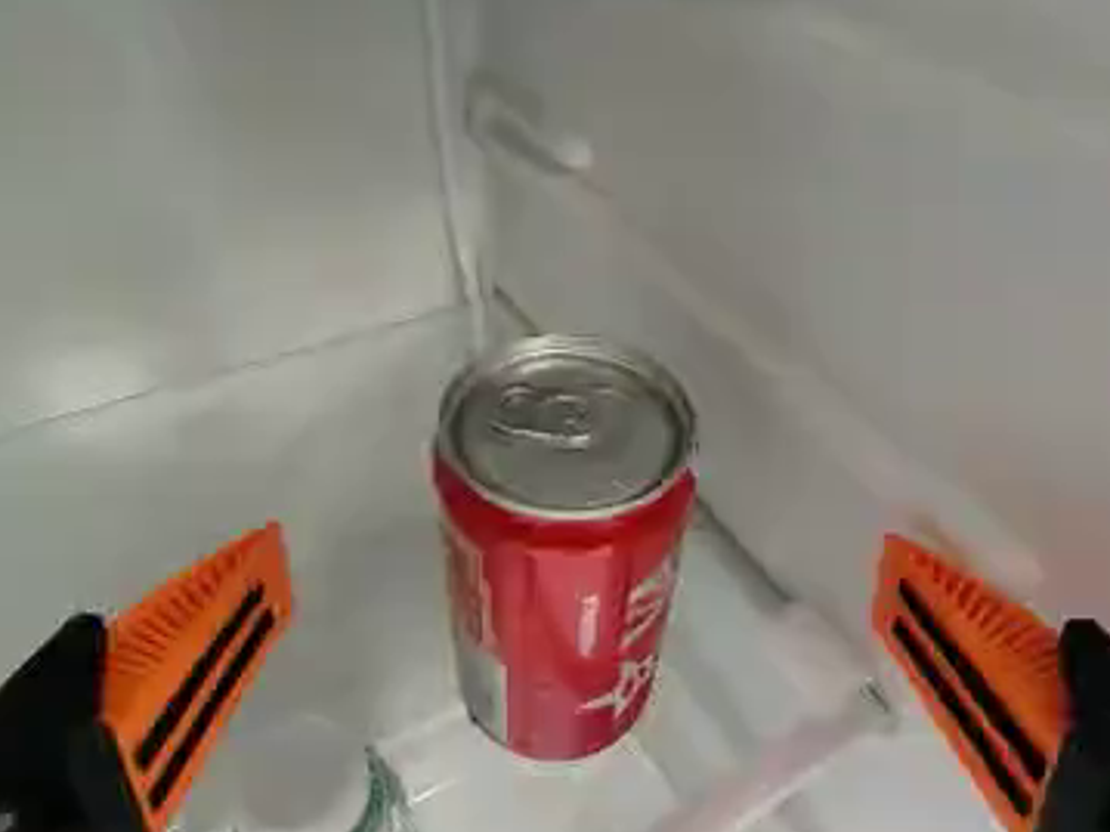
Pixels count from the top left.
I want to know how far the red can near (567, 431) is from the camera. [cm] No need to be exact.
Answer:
15 cm.
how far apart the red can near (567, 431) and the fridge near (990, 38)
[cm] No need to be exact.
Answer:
11 cm.
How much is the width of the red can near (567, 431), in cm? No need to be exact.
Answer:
5 cm.
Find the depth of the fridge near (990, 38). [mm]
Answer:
131 mm.
